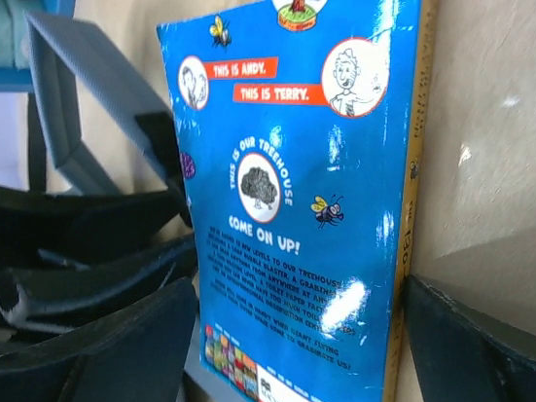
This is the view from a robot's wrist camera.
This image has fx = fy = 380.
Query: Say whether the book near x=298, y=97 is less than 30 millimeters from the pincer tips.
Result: no
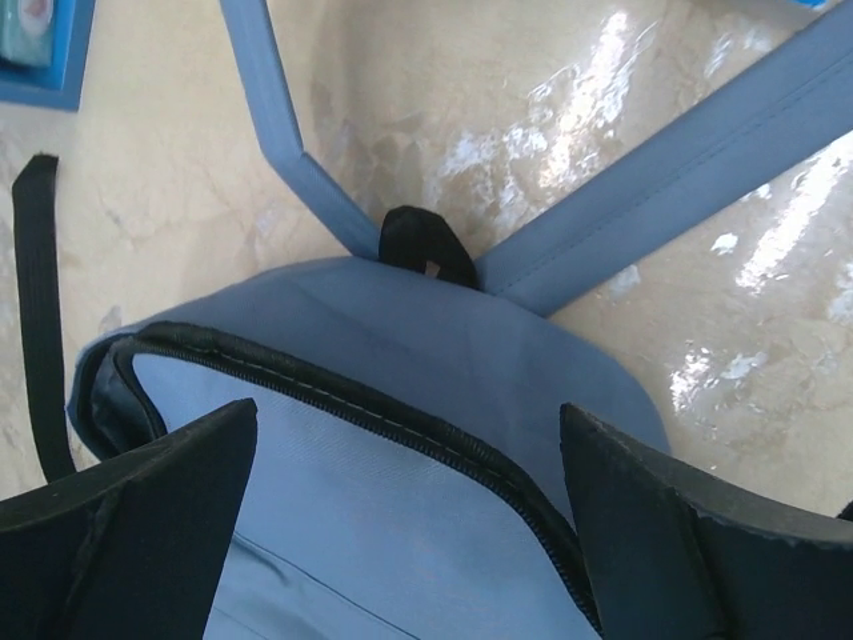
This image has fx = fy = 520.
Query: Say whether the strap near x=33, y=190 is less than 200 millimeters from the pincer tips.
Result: no
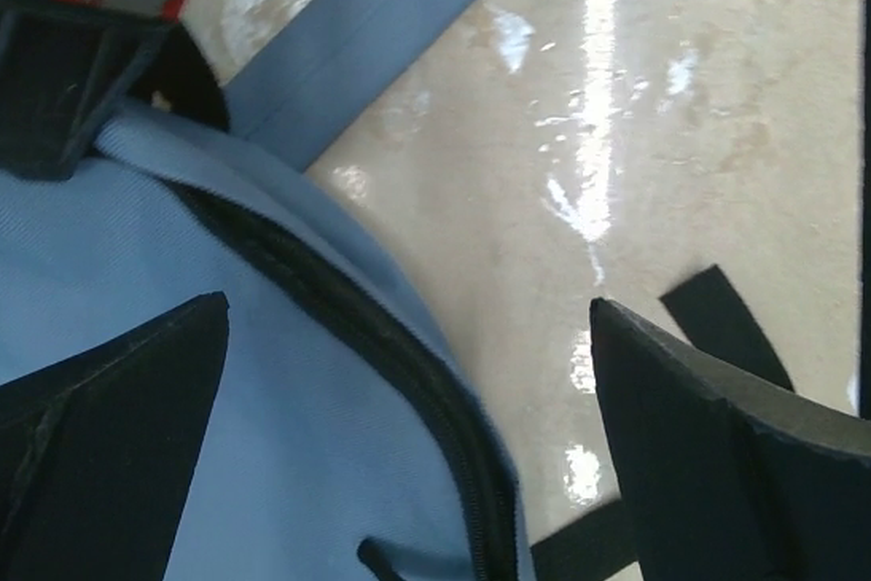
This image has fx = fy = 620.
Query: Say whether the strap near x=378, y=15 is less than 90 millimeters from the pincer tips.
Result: no
